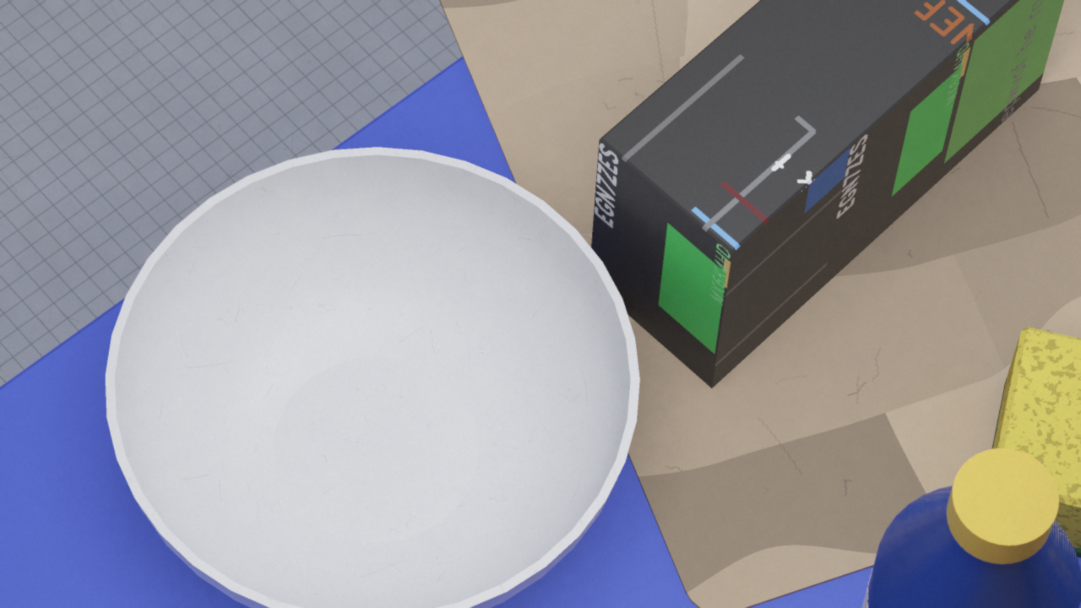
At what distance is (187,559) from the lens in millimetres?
1118

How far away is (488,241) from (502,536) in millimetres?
103

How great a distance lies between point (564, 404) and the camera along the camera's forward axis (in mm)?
1190

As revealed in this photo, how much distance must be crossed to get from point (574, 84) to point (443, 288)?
103mm

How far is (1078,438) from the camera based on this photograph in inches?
45.73

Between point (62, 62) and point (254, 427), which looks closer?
point (254, 427)

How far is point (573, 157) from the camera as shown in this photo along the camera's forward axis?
125.4cm

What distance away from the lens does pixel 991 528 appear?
98.3cm

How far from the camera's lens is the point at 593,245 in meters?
1.206

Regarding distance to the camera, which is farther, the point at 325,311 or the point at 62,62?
the point at 62,62

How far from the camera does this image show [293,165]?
3.890ft

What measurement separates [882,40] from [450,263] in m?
0.169

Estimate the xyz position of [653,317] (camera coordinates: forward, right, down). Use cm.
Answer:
(120.9, 3.9, 0.4)

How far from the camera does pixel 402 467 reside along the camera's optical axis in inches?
46.99

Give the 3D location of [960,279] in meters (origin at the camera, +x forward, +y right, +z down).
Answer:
(1.235, 0.148, -0.009)

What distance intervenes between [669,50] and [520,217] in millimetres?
119

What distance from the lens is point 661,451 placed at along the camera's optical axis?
1201 millimetres

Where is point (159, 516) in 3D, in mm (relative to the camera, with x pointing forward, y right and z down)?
(1124, -122, 68)

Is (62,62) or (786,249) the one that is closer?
(786,249)

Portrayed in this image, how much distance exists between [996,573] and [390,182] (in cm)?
29.4

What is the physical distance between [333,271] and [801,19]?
185mm
